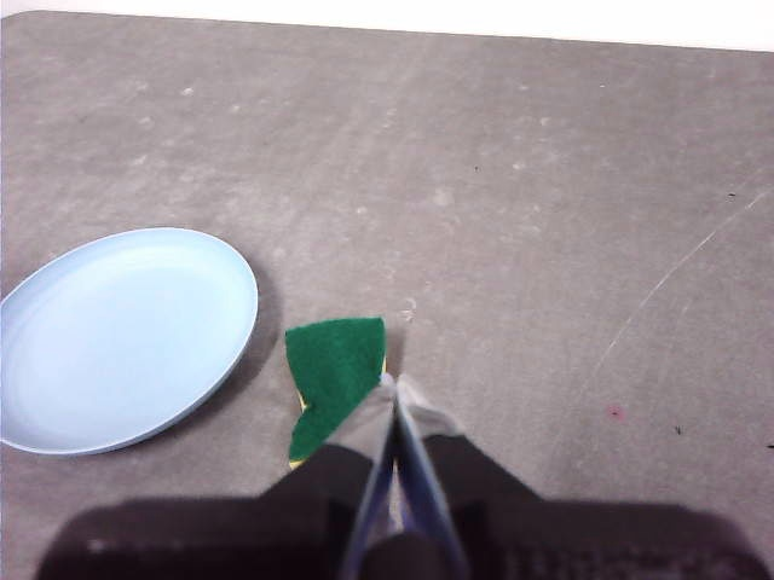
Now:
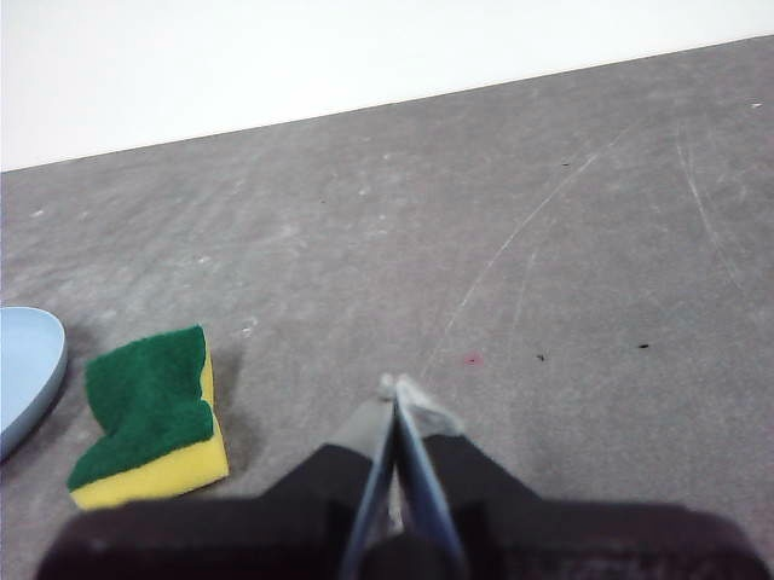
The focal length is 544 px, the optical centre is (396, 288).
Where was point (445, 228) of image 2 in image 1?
[600, 245]
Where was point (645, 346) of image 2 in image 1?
[771, 446]
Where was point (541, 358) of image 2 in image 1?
[678, 431]
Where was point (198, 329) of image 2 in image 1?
[380, 320]
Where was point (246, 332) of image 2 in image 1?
[406, 315]
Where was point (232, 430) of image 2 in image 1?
hidden
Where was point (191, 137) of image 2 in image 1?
[334, 24]
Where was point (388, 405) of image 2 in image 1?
on the gripper
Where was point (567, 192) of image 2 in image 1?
[730, 236]
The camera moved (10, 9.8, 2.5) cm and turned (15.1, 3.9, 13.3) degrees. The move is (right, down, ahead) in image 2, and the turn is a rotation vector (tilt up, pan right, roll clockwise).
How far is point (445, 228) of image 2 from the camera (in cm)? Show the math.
Same point in image 1: (600, 245)
Lens distortion: small
With the camera's turn undone = (600, 245) rotated by (-15.1, -3.9, -13.3) degrees = (561, 347)
Parallax in y = 347 - 228 = 119 px
Pixels from centre = 347 - 288 = 59 px
Depth = (focal length * move down - pixels from centre * move ahead) / parallax = (544 * 9.8 - 59 * 2.5) / 119 = (5331.2 - 147.5) / 119 = 5183.7 / 119 = 43.6 cm
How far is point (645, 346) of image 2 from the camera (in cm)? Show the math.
Same point in image 1: (771, 446)
Lens distortion: small
With the camera's turn undone = (771, 446) rotated by (-15.1, -3.9, -13.3) degrees = (795, 508)
Parallax in y = 508 - 346 = 162 px
Pixels from centre = 508 - 288 = 220 px
Depth = (focal length * move down - pixels from centre * move ahead) / parallax = (544 * 9.8 - 220 * 2.5) / 162 = (5331.2 - 550) / 162 = 4781.2 / 162 = 29.5 cm
